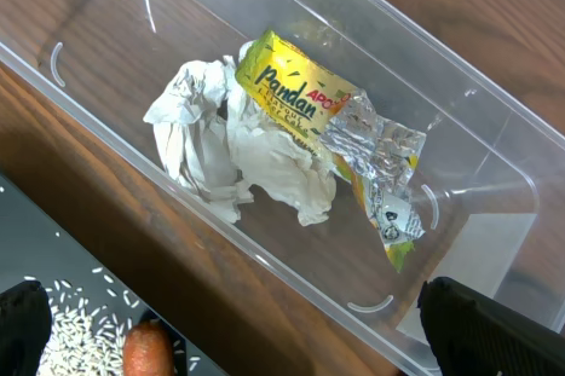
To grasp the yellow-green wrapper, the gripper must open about 6.5 cm.
